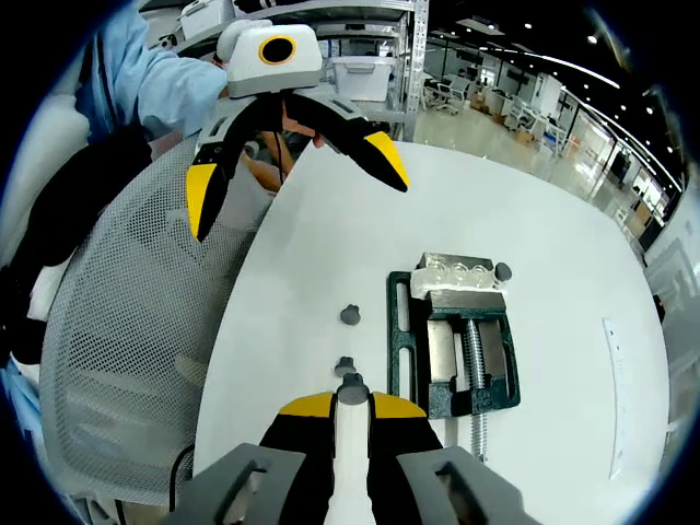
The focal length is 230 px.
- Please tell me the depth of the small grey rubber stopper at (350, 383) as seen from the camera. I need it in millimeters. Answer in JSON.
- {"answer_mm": 120}
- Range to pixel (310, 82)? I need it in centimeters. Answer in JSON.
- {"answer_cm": 14.1}
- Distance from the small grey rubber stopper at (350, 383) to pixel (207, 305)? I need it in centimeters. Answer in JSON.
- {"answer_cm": 21.5}
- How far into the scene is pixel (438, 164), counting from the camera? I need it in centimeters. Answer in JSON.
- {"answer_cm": 41.3}
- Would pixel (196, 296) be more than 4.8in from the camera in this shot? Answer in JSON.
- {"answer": true}
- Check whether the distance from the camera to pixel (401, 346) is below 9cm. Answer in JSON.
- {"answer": false}
